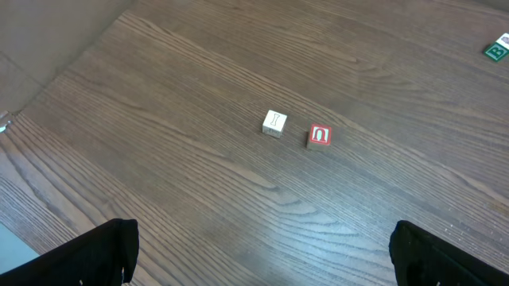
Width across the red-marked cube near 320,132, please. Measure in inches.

My estimate is 1.3 inches.

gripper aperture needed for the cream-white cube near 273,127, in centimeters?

Around 3.1 centimeters across.

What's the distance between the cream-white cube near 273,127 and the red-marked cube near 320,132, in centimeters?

About 7.2 centimeters, straight-line.

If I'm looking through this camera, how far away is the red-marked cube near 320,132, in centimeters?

The depth is 38.9 centimeters.

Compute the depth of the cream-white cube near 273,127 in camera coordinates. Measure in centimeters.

39.5 centimeters.

